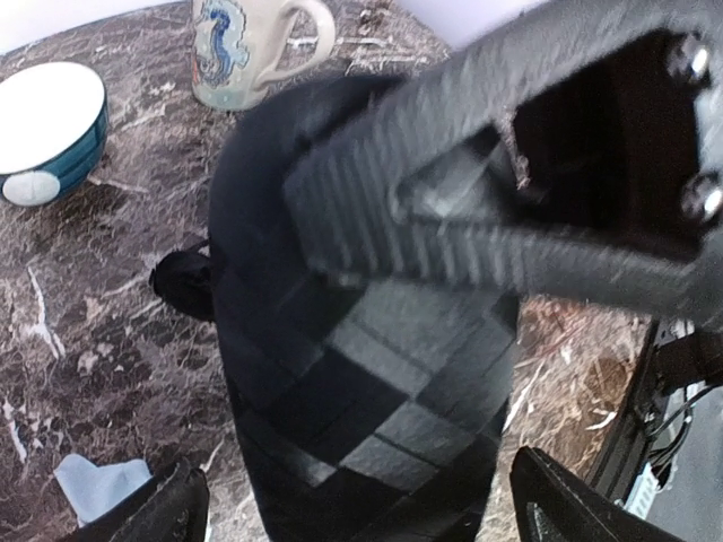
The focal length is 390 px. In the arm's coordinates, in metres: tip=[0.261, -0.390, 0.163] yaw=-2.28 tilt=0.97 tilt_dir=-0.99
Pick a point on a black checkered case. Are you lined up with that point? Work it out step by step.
Black checkered case: at (373, 383)
Going straight down, the gripper lands at: (361, 477)
Error right in the image ≈ -0.013 m (measured parallel to the ground, though from here the point appears right of the landing spot)
Error up in the image ≈ 0.018 m
Image right, in the arm's axes = (cos(yaw), sin(yaw)) = (cos(-2.28), sin(-2.28)) = (-0.651, -0.759)
Image up, in the arm's axes = (-sin(yaw), cos(yaw)) = (0.759, -0.651)
Move = error right × image right + error up × image up = -0.013 × (-0.651, -0.759) + 0.018 × (0.759, -0.651) = (0.022, -0.002) m
Target = tip + move = (0.261, -0.390) + (0.022, -0.002) = (0.283, -0.392) m
Length of the move = √(0.022² + (-0.002)²) = 0.022 m
Lined up (within 0.02 m)? 0.022 ≥ 0.02, so no
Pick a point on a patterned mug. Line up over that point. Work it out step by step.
Patterned mug: at (243, 45)
Going straight down, the gripper lands at: (361, 477)
Error right in the image ≈ -0.067 m
Error up in the image ≈ 0.277 m
Image right, in the arm's axes = (cos(yaw), sin(yaw)) = (cos(-2.28), sin(-2.28)) = (-0.651, -0.759)
Image up, in the arm's axes = (-sin(yaw), cos(yaw)) = (0.759, -0.651)
Move = error right × image right + error up × image up = -0.067 × (-0.651, -0.759) + 0.277 × (0.759, -0.651) = (0.254, -0.129) m
Target = tip + move = (0.261, -0.390) + (0.254, -0.129) = (0.515, -0.519) m
Length of the move = √(0.254² + (-0.129)²) = 0.285 m
Lined up to begin with (within 0.02 m)? 0.285 ≥ 0.02, so no
